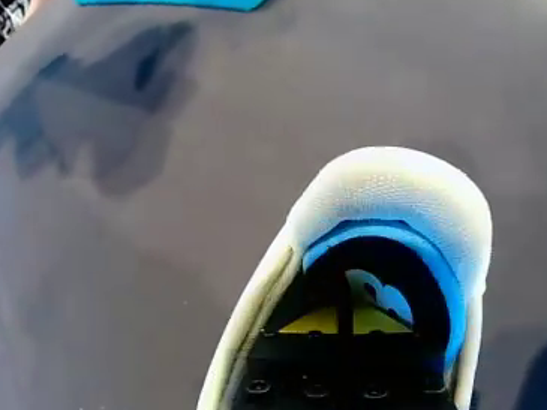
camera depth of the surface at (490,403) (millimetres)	120
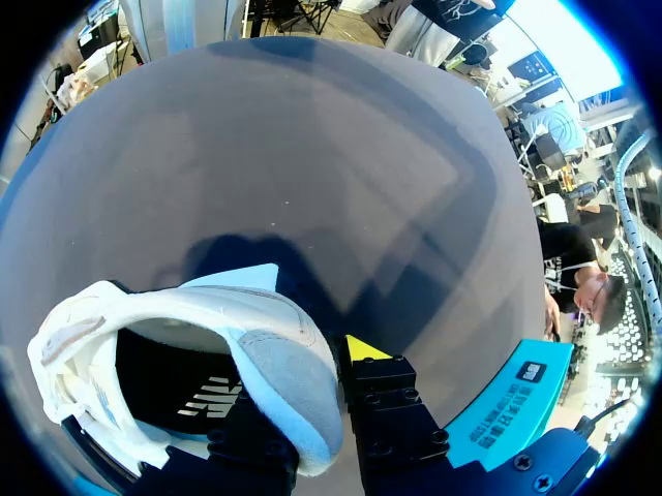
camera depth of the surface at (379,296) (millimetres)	200
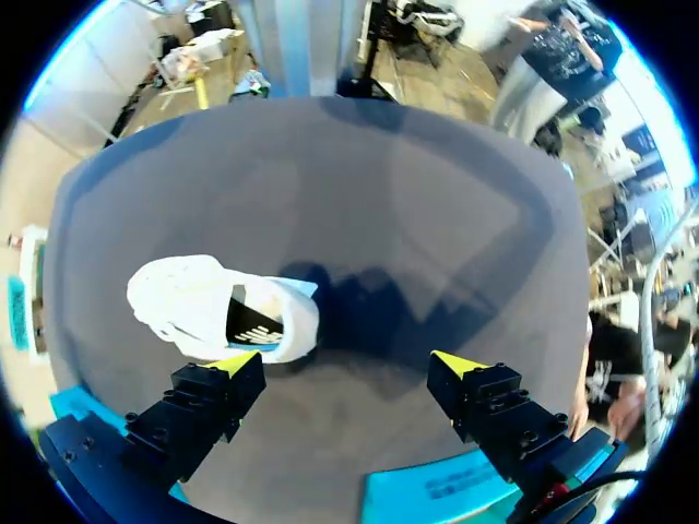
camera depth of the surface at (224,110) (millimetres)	307
